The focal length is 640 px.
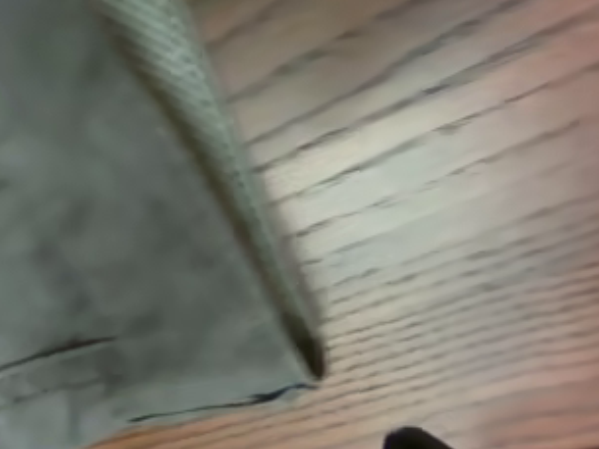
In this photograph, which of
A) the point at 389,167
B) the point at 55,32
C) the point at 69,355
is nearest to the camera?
the point at 55,32

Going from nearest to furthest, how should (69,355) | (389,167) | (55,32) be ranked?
1. (55,32)
2. (389,167)
3. (69,355)

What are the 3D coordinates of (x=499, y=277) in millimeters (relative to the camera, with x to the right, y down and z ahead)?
(44, 12, 157)

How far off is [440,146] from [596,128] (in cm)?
2.9

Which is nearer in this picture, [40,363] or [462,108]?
[462,108]

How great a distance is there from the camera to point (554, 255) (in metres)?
0.154

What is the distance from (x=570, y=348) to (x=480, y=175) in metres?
0.055

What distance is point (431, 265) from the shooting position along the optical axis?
15.4 centimetres

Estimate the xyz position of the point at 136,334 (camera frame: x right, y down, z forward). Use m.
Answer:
(-0.043, 0.029, 0.162)

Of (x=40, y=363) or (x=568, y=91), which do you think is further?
(x=40, y=363)

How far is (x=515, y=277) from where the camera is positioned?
0.157m

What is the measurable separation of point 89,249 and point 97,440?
0.230 ft

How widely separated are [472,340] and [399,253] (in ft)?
0.107

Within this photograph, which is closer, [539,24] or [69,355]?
[539,24]

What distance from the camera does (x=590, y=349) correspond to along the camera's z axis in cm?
17.0

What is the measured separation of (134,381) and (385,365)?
0.219 feet

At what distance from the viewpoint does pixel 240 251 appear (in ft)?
0.491

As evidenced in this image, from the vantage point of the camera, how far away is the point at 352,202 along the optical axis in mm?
144

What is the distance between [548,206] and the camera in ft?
0.483

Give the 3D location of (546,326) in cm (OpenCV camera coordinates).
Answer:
(5.7, 2.4, 16.5)

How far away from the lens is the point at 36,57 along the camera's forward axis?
0.395ft

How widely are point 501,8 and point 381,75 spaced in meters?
0.023

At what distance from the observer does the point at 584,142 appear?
139 millimetres
